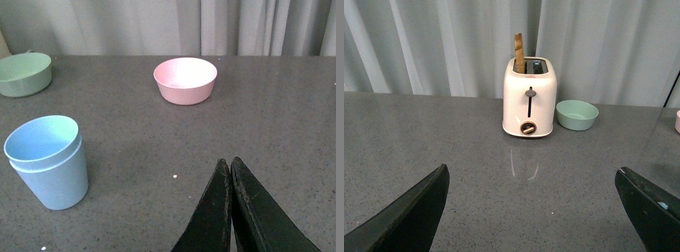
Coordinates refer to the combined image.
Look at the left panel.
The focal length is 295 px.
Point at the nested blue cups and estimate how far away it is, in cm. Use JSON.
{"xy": [47, 158], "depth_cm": 30.1}
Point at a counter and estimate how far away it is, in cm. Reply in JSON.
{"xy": [323, 126], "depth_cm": 49.3}
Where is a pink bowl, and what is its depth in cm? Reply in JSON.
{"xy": [184, 79], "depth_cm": 61.2}
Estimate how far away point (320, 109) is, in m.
0.535
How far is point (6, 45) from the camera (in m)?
0.672
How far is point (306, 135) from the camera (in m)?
0.474
